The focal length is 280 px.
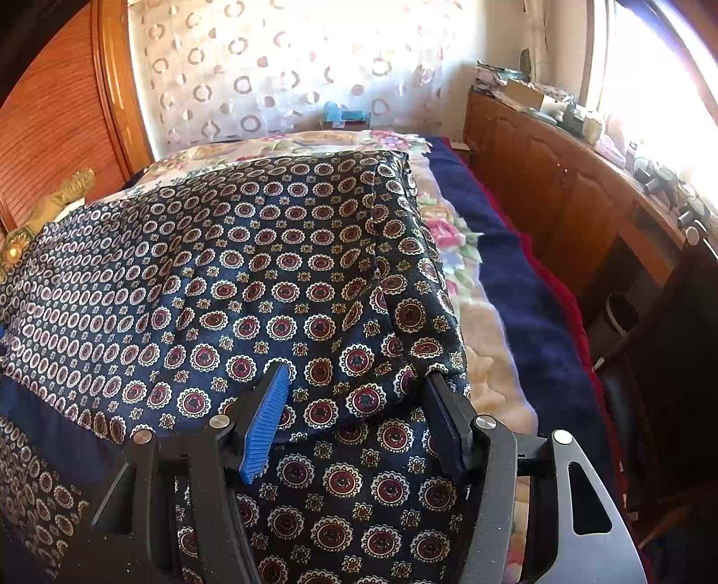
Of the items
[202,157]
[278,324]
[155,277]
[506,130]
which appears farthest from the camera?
[506,130]

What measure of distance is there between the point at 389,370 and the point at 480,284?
0.468m

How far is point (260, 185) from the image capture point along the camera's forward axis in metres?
0.193

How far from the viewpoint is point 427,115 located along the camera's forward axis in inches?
61.85

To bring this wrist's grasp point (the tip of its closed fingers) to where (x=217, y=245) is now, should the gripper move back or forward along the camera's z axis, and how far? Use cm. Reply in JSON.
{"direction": "forward", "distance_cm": 3.8}

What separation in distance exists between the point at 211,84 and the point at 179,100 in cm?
28.4

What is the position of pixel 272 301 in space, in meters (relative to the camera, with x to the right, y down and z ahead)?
(-0.044, 0.002, 0.145)

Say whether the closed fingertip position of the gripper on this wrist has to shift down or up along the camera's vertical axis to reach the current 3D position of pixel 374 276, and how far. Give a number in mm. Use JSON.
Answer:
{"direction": "up", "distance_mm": 47}

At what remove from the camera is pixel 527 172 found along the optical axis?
1.062 metres

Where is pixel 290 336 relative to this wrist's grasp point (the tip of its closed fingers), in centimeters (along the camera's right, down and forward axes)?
(-3.2, -1.7, 0.3)

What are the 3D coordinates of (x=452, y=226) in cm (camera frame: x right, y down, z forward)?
(24.3, -17.3, 63.1)

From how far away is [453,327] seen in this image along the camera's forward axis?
113mm

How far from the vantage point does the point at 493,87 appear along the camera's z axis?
1.158 metres

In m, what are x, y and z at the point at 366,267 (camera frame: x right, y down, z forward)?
(0.007, -0.016, 0.148)

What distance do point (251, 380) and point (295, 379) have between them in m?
0.022

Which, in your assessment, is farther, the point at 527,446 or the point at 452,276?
the point at 452,276

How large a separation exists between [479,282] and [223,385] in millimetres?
513

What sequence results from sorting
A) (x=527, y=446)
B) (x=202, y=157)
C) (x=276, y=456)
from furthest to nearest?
1. (x=202, y=157)
2. (x=276, y=456)
3. (x=527, y=446)

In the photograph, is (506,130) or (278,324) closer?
(278,324)

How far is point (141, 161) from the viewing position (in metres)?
1.428

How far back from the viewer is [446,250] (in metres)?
0.574

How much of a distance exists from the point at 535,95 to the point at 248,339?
161.9cm

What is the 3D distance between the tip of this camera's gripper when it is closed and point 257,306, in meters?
0.063

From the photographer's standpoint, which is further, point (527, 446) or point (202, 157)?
point (202, 157)

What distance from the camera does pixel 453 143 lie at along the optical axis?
1.703 metres

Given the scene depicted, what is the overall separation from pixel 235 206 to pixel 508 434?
0.686 ft

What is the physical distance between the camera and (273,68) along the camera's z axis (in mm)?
1272
